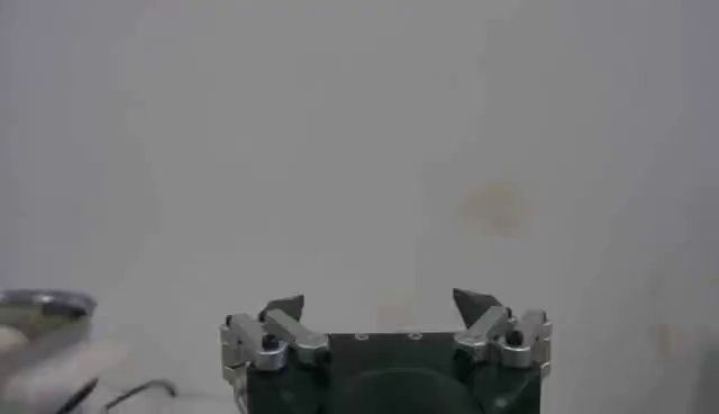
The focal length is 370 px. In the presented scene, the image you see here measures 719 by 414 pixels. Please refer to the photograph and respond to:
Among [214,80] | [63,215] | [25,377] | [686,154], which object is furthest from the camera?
[63,215]

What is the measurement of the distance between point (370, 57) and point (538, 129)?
0.866 feet

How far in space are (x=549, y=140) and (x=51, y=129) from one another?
0.832m

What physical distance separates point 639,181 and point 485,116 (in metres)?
0.226

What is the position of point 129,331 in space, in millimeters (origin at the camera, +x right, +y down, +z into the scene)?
(-404, 206, 630)

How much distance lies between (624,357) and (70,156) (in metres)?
0.943

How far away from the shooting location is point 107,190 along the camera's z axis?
63.1 centimetres

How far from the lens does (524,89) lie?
0.512 m

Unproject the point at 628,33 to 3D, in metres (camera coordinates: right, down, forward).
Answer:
(0.360, -0.241, 0.488)

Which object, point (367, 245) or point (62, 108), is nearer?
point (367, 245)

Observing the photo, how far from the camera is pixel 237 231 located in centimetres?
59.1

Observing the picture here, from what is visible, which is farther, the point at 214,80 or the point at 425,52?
the point at 214,80

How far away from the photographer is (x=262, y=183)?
0.580 metres

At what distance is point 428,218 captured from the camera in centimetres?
54.0

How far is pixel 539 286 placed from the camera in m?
0.519

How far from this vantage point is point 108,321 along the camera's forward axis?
0.637m

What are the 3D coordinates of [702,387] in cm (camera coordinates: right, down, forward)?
(46.0, 23.6, 49.1)

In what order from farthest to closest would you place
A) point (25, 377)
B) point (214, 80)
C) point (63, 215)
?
point (63, 215)
point (214, 80)
point (25, 377)

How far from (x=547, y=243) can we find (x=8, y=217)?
3.038 ft

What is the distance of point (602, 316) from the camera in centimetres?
50.7

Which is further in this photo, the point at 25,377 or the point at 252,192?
the point at 252,192

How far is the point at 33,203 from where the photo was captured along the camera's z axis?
25.86 inches

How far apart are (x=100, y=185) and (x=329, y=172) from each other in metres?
0.414
